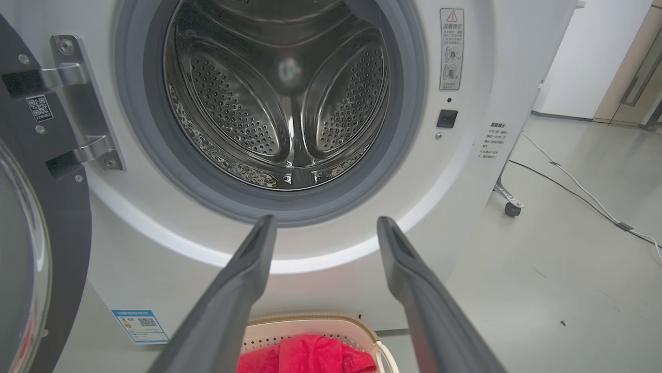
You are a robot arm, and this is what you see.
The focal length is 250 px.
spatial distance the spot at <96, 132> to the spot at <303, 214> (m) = 0.27
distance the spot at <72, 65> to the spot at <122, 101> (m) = 0.05
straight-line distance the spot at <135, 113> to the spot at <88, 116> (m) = 0.05
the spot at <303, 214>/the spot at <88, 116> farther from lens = spot at <303, 214>
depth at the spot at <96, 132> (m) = 0.27
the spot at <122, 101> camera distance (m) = 0.27
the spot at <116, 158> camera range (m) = 0.29
